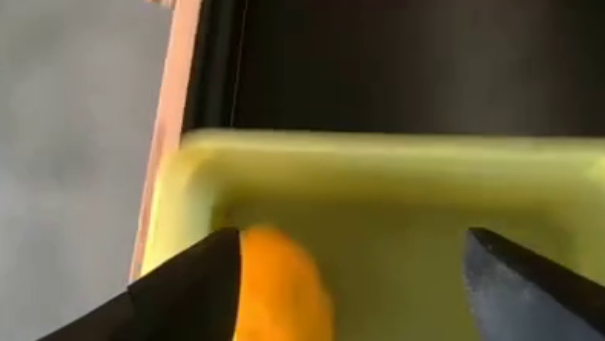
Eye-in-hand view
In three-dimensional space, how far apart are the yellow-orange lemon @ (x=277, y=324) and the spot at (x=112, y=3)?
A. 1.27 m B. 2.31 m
A.
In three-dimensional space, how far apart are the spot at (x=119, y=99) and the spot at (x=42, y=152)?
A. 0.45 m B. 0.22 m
B.
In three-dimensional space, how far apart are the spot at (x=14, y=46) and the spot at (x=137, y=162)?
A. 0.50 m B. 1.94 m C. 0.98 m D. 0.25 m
A.
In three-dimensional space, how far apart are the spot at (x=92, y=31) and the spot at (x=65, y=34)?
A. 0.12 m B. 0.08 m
B.
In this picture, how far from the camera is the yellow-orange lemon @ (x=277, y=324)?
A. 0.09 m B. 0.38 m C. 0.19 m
C.
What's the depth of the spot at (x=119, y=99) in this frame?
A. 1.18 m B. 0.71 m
A.
